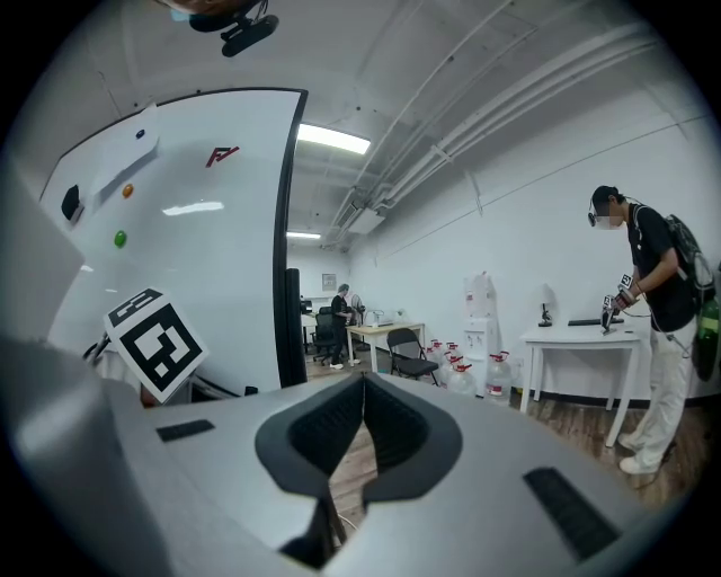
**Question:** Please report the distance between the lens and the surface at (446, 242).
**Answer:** 229.9 centimeters.

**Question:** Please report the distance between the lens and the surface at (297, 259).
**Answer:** 501.7 centimeters.

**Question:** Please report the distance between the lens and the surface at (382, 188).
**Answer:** 268.1 centimeters.

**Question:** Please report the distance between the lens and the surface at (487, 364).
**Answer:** 145.7 centimeters.

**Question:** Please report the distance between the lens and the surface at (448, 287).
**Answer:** 227.7 centimeters.

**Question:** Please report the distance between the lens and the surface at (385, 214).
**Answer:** 336.9 centimeters.

